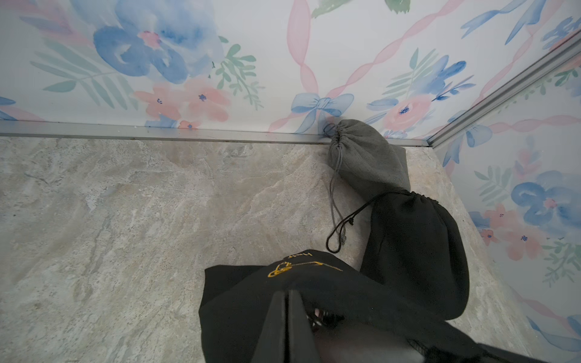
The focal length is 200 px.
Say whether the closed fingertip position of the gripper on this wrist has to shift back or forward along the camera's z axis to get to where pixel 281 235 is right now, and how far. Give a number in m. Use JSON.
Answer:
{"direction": "forward", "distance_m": 0.260}

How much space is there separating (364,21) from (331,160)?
8.79 inches

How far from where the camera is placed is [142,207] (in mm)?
297

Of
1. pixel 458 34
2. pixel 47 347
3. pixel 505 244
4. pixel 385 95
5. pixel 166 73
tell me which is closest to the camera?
pixel 47 347

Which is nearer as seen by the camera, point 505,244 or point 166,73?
point 166,73

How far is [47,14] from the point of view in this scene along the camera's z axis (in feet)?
0.711

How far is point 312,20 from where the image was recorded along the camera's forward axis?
0.288 metres

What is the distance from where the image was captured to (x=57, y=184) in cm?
27.3

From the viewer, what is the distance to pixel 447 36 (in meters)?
0.364

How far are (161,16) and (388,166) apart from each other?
42.2cm

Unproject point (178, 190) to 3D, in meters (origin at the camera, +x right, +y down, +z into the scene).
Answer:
(-0.172, 0.009, 0.325)

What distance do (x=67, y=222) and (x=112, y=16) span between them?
0.242 metres

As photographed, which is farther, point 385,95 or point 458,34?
point 385,95

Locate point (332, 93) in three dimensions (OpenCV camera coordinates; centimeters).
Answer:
(9.4, -17.5, 41.6)

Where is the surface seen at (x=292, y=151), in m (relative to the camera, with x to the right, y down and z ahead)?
(0.014, -0.068, 0.444)

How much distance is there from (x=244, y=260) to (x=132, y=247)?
151 millimetres

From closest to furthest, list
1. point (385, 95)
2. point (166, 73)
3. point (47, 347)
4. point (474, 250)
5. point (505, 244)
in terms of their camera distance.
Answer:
point (47, 347) < point (166, 73) < point (385, 95) < point (474, 250) < point (505, 244)

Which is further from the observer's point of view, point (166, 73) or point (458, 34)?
point (458, 34)

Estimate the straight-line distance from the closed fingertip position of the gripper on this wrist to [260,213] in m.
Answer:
0.265

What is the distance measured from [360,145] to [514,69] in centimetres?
44.2

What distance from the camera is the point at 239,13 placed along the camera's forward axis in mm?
259

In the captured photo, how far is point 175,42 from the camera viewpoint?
0.269 metres

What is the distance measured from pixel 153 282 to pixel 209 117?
0.888 ft

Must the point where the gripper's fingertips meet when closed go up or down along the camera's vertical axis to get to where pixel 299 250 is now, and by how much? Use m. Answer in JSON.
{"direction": "down", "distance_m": 0.057}

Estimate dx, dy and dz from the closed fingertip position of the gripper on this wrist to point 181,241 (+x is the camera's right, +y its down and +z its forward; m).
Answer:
(-0.154, 0.027, 0.202)

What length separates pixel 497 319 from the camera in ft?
1.510

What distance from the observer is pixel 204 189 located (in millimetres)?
340
